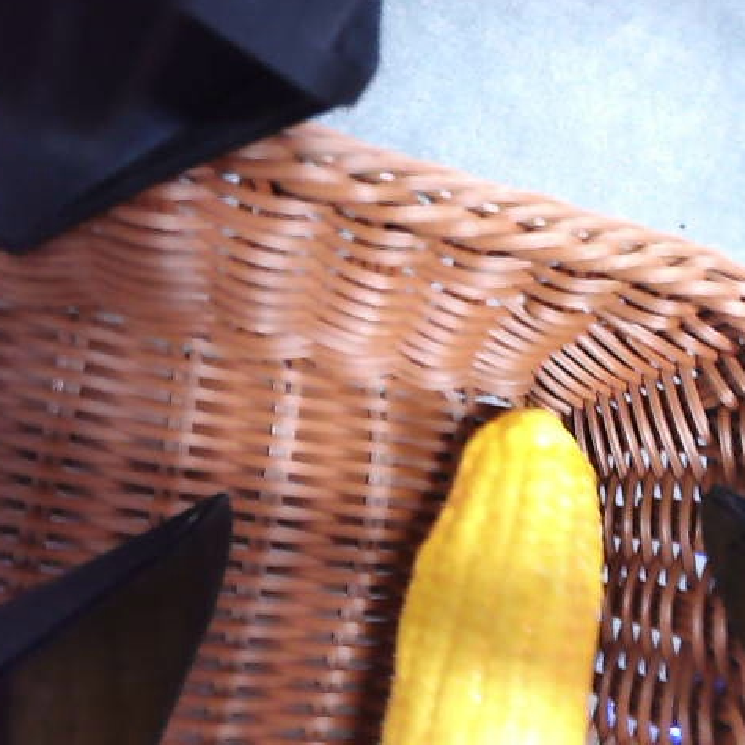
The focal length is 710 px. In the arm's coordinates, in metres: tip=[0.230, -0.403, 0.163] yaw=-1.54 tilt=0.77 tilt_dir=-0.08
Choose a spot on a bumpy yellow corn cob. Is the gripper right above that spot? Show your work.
Bumpy yellow corn cob: at (502, 594)
Spot straight below the gripper: (452, 545)
Error right in the image ≈ 0.011 m
Error up in the image ≈ -0.010 m
Image right, in the arm's axes = (cos(yaw), sin(yaw)) = (cos(-1.54), sin(-1.54)) = (0.031, -1.000)
Image up, in the arm's axes = (-sin(yaw), cos(yaw)) = (1.000, 0.031)
Move = error right · image right + error up · image up = 0.011 · (0.031, -1.000) + (-0.010) · (1.000, 0.031) = (-0.010, -0.011) m
Goal = tip + move = (0.230, -0.403) + (-0.010, -0.011) = (0.220, -0.414) m
Distance to move = √((-0.010)² + (-0.011)²) = 0.015 m
Lined up (within 0.02 m)? 0.015 < 0.02, so yes
